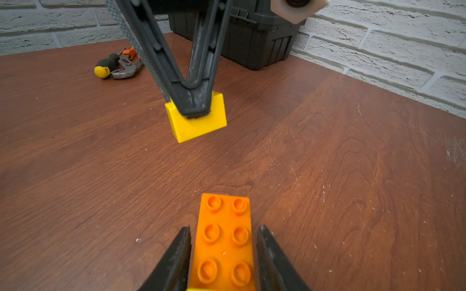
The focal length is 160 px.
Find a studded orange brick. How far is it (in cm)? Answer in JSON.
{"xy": [222, 270], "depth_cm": 7.8}
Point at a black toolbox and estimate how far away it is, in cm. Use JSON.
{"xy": [259, 36], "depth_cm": 37.3}
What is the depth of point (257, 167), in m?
0.209
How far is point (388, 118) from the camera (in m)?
0.339
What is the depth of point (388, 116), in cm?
34.4
